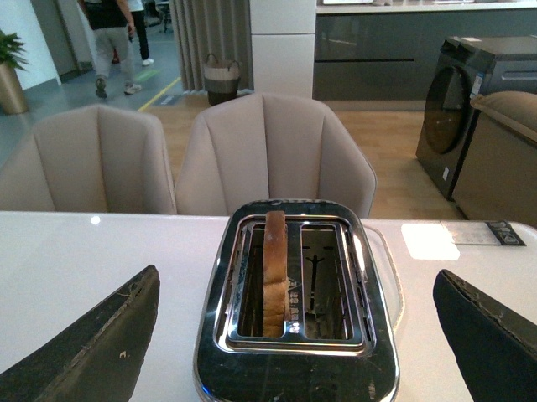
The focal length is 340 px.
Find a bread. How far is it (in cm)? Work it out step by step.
Position in the image: (275, 272)
Edges: (262, 274), (287, 274)
Size in pixels = 287 - 262 = 25 px
True size ≈ 2.0 cm
Distance from the camera = focal length × true size / size in pixels = 340 × 2.0 / 25 = 27.2 cm
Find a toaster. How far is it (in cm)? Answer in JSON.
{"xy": [294, 293], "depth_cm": 28.7}
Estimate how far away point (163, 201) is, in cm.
76.7
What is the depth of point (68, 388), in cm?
6.1
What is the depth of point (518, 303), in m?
0.517
